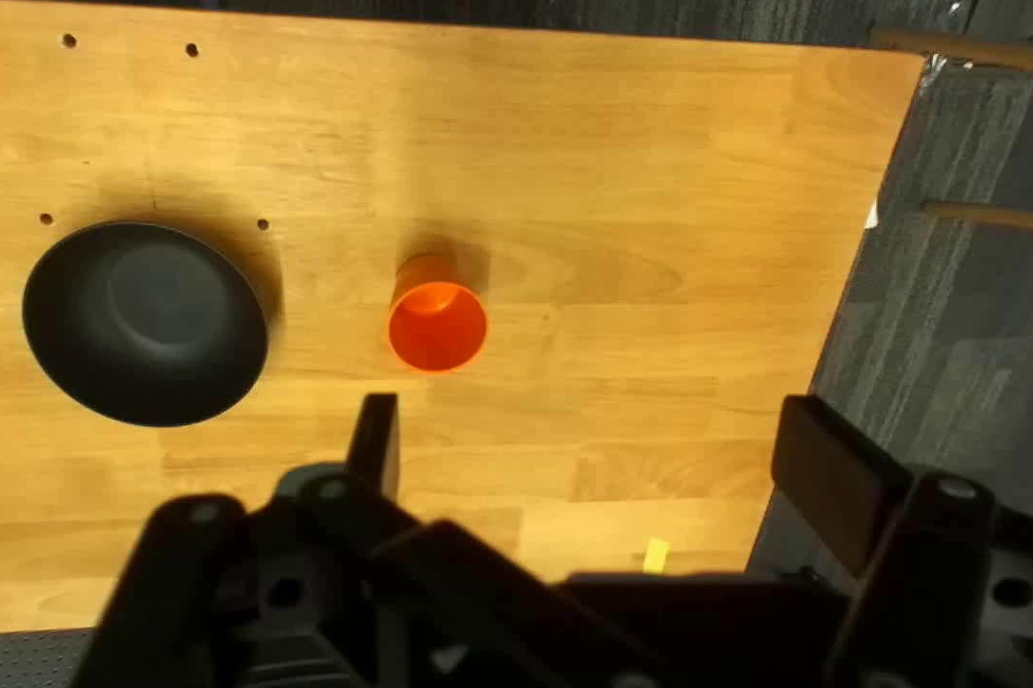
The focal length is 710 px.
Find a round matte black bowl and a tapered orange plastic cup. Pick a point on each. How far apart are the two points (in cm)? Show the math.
Round matte black bowl: at (144, 324), depth: about 58.5 cm
Tapered orange plastic cup: at (438, 321), depth: about 59.7 cm
Difference in the image plane: about 24.3 cm
Depth difference = 59.7 - 58.5 = 1.2 cm
Straight-line distance = sqrt(difference in the image plane^2 + depth difference^2) = sqrt(24.3^2 + 1.2^2) = 24.3 cm
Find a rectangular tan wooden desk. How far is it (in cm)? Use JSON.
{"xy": [660, 188], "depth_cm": 58.7}
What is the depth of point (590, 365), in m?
0.66
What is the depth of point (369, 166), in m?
0.55
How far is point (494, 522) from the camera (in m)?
0.74
